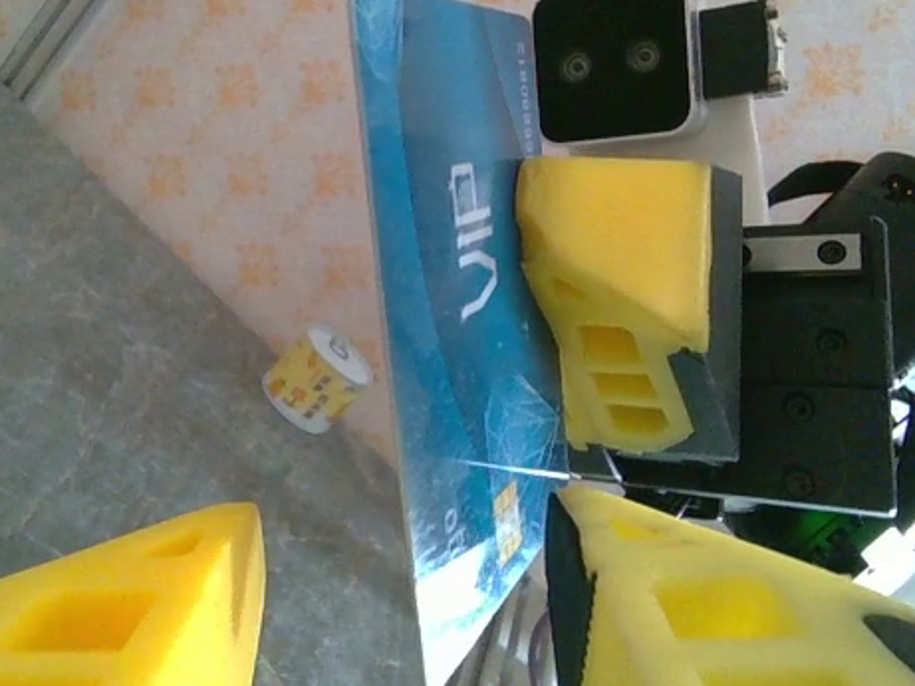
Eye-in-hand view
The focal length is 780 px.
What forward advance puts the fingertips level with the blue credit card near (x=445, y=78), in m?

around 0.033 m

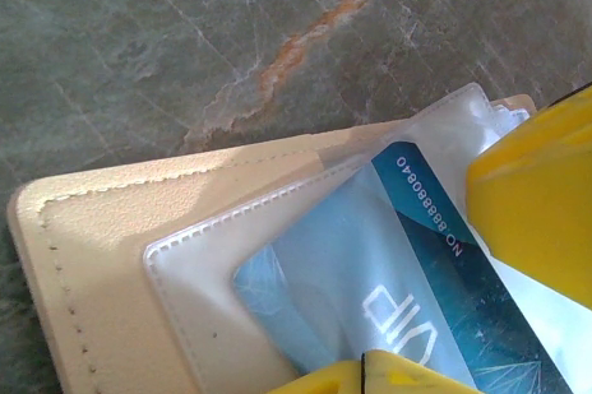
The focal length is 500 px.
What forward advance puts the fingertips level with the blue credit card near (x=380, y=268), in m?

around 0.019 m

